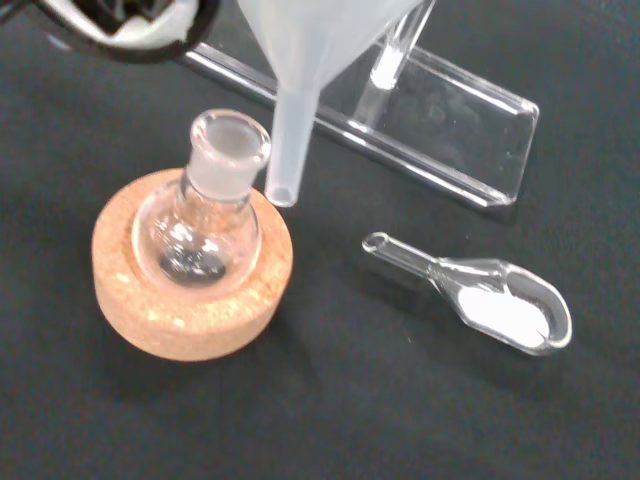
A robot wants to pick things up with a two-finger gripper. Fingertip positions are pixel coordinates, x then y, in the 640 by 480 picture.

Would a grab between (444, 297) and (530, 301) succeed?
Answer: No

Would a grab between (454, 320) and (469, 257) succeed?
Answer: Yes

